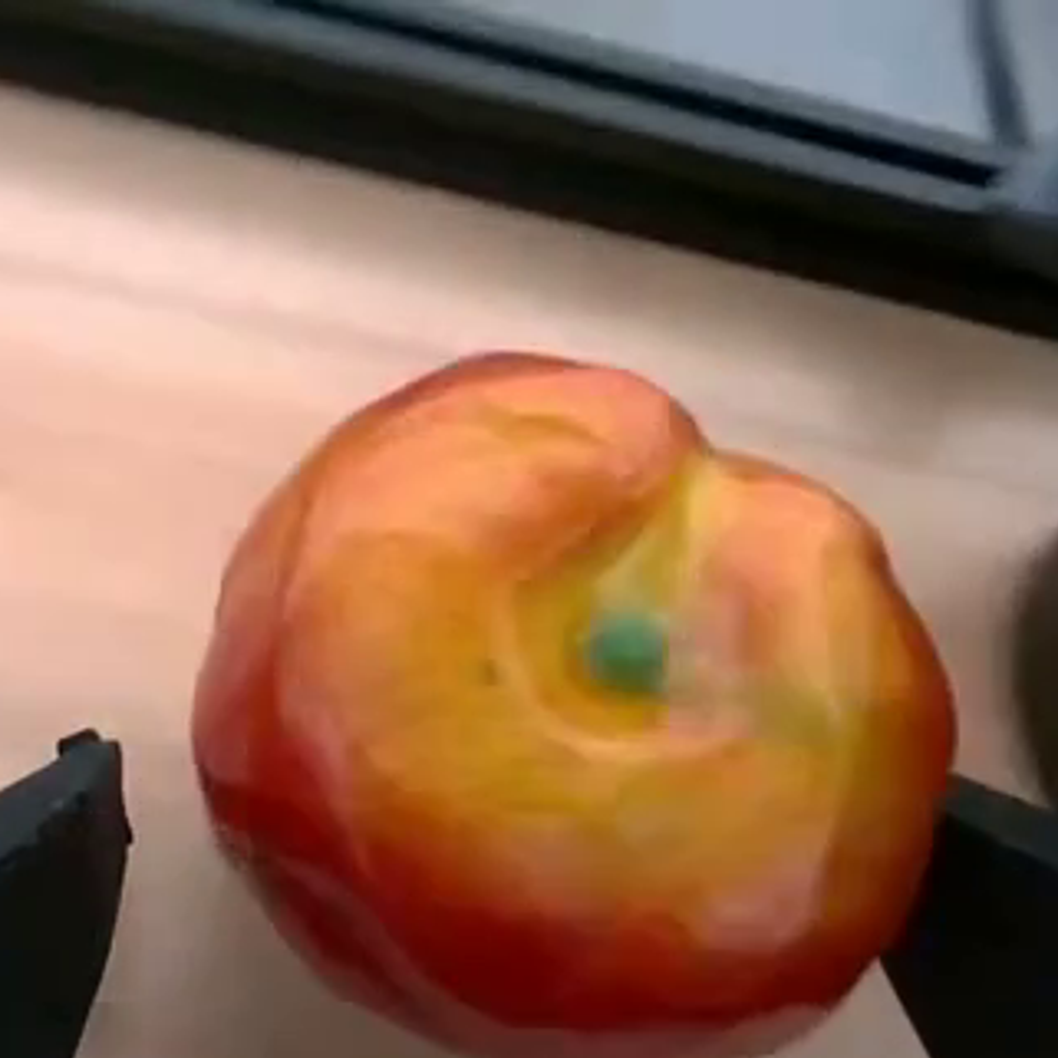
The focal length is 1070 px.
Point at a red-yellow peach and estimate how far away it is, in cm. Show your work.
Pixel: (578, 706)
Edges: (399, 1020), (737, 454)
Size in the image = sqrt((737 - 399)^2 + (1020 - 454)^2) = 659 px
Real size ≈ 4.8 cm
Depth = focal length * real size / size in the image = 1070 * 4.8 / 659 = 7.8 cm
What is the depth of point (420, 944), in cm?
6.9
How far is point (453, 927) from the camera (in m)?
0.068
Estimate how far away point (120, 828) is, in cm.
10.2
